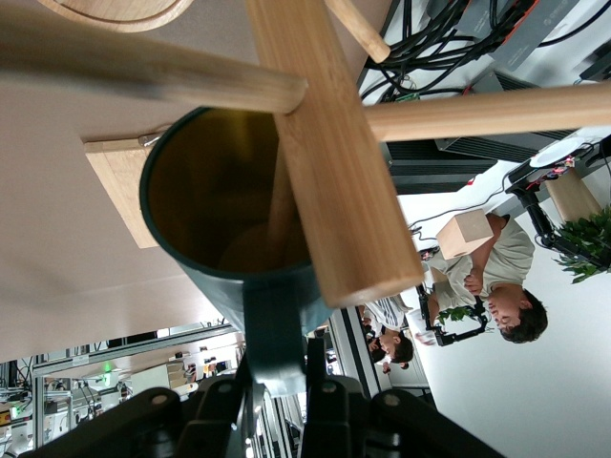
Prompt: how much further back is pixel (351, 427) compared to pixel (350, 255)
Answer in inches. Leave out the unit.
Response: 1.0

Prompt: In this picture, how far from the camera is pixel (104, 435) in inches? Leave out the unit.
Response: 3.7

Prompt: Kindly provide the distance between pixel (169, 213) and pixel (370, 73). Answer in inches. Leave out the unit.
Response: 15.5

Prompt: Work out how far pixel (104, 435) is from pixel (168, 140). Answer in inches. Leave out the unit.
Response: 3.7

Prompt: I'd like to know how much farther pixel (479, 310) is than pixel (168, 140) from where the camera is. Answer in inches. Leave out the unit.
Response: 60.2

Prompt: distance camera pixel (370, 73)
Answer in inches. Leave out the unit.
Response: 18.0

Prompt: Could you tell me how far apart pixel (351, 427) and pixel (350, 255) really are in inches? Leave out the unit.
Response: 2.2

Prompt: Work out how far pixel (169, 213) is from the camera's viewpoint. Answer in inches. Leave out the unit.
Response: 5.4

